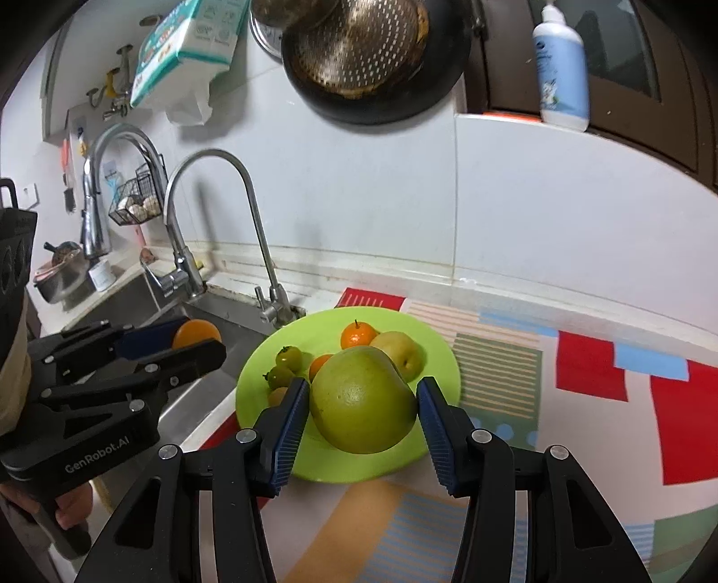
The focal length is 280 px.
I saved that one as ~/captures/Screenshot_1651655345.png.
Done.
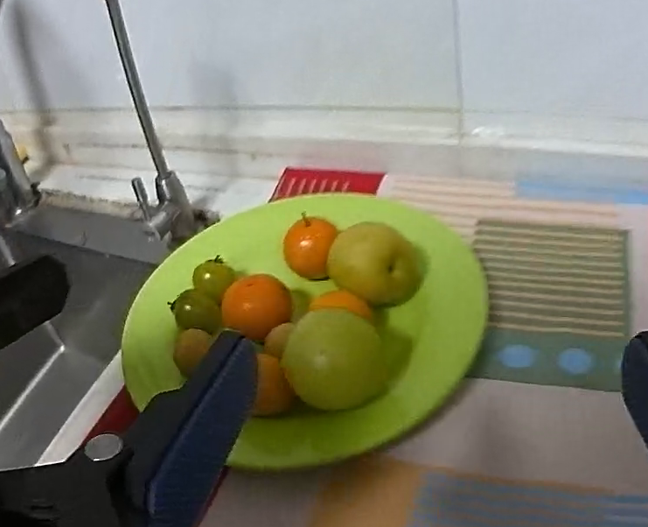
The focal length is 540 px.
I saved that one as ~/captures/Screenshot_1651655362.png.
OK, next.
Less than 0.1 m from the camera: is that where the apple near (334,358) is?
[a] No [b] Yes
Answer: a
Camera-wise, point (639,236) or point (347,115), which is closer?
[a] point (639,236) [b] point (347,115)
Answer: a
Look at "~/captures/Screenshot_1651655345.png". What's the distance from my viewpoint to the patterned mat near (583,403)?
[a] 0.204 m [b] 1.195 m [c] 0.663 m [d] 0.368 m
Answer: a
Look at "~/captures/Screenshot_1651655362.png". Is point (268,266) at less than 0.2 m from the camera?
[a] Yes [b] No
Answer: b
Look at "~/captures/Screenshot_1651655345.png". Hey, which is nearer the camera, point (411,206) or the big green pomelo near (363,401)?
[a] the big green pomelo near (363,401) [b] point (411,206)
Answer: a
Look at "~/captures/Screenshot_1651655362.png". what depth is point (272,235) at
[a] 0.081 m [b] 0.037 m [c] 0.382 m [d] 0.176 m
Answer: c
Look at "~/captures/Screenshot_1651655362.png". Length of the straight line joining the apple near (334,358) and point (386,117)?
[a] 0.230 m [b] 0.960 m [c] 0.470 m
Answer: a
